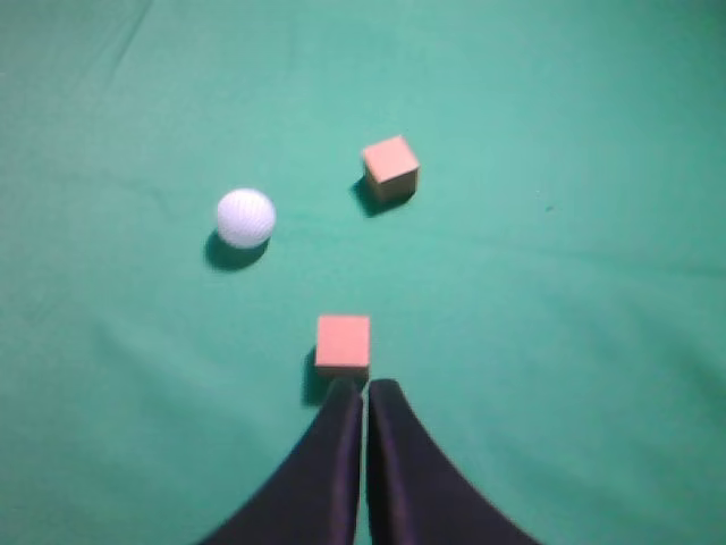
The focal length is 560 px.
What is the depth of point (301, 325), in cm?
36.3
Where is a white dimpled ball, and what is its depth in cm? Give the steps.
Pixel: (245, 210)
Edges: (246, 189), (246, 248)
Size in pixels = 248 − 189 = 59 px
Actual size ≈ 4.0 cm
Depth = focal length × actual size / size in pixels = 560 × 4.0 / 59 = 38.0 cm
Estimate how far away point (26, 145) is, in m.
0.44
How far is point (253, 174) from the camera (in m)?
0.42
